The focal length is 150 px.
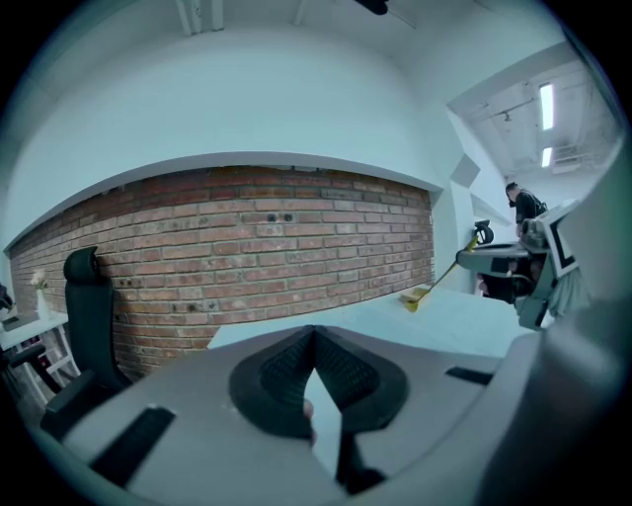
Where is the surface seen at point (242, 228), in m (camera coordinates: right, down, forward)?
(-0.302, -0.101, 0.572)

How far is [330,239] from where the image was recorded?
0.692 metres

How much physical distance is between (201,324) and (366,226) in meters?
0.914

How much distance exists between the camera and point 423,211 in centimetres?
91.3

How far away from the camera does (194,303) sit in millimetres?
506

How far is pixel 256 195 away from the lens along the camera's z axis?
1.922ft

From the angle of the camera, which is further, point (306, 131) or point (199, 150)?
point (306, 131)

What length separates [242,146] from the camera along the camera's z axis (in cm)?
43.7

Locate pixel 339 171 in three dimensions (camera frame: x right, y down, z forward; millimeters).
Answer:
(118, -419, 702)

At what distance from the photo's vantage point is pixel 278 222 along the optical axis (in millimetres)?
618

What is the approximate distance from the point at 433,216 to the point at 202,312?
59.83 inches

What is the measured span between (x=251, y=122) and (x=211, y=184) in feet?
0.987

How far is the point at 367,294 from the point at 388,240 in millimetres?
326

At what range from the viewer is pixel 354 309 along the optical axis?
2.166ft

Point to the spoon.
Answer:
(444,276)

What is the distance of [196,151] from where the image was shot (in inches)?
15.13

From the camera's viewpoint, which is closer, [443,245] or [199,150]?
[199,150]

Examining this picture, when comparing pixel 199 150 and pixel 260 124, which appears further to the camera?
pixel 260 124
